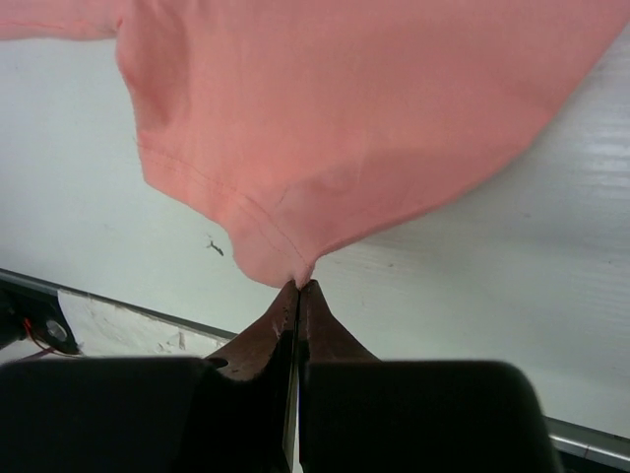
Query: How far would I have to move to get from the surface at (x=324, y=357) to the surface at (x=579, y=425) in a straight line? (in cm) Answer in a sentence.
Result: distance from the surface at (x=324, y=357) to the surface at (x=579, y=425) is roughly 19.0 cm
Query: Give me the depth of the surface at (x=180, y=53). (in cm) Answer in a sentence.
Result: Relative to the camera, the surface at (x=180, y=53) sits at a depth of 19.5 cm.
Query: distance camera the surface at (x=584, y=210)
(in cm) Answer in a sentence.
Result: Along the camera's viewing axis, the surface at (x=584, y=210) is 15.1 cm out.
